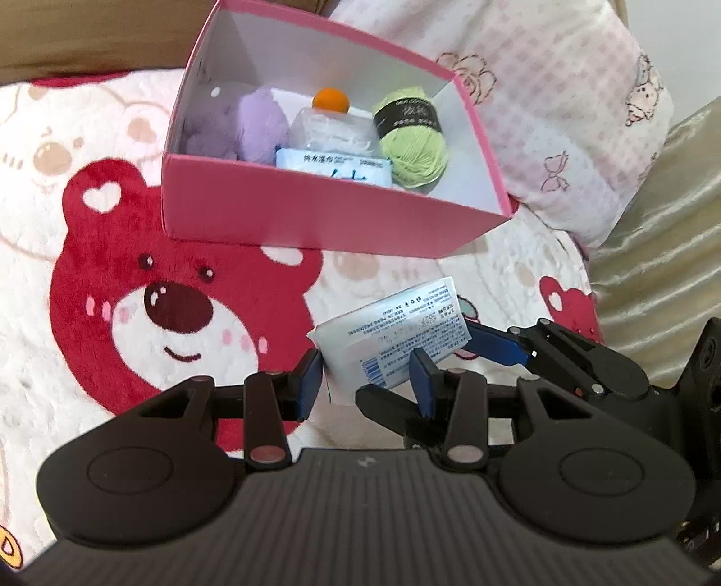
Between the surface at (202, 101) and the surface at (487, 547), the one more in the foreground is the surface at (487, 547).
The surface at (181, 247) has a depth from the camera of 23.5 cm.
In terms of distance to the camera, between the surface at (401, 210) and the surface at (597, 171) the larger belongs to the surface at (597, 171).
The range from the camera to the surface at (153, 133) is 24.7 cm.
